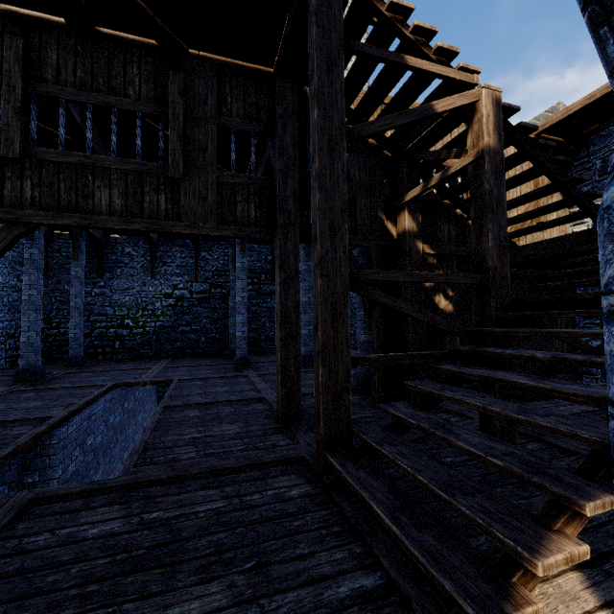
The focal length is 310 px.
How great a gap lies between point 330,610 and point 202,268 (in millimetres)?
15879

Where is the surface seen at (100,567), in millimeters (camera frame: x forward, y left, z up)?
(2055, 1384, -1743)

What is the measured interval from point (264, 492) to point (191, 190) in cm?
427

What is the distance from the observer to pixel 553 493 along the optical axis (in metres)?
1.65

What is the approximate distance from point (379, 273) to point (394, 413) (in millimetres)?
1479

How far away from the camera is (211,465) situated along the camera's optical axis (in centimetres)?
343

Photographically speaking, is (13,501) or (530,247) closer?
(13,501)

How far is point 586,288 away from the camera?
720cm

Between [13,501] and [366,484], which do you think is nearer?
[366,484]

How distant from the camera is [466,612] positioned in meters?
1.37

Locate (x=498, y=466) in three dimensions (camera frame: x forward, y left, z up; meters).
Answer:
(1.96, -1.22, -1.02)

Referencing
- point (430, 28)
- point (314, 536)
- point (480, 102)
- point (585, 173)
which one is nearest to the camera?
point (314, 536)

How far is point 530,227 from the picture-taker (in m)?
5.74

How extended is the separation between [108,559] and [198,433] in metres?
2.44

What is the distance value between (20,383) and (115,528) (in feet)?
29.7

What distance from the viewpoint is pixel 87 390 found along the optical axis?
7.60 metres

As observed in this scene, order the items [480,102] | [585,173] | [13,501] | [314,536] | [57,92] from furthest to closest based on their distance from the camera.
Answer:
[585,173] → [57,92] → [480,102] → [13,501] → [314,536]

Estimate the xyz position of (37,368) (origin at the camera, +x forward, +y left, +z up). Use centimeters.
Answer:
(895, 785, -180)

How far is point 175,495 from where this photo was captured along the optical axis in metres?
2.90

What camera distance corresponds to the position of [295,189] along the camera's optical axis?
16.4ft

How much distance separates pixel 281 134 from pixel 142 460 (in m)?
5.06

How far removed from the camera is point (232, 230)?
4.94 metres

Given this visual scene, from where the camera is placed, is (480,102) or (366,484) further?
(480,102)
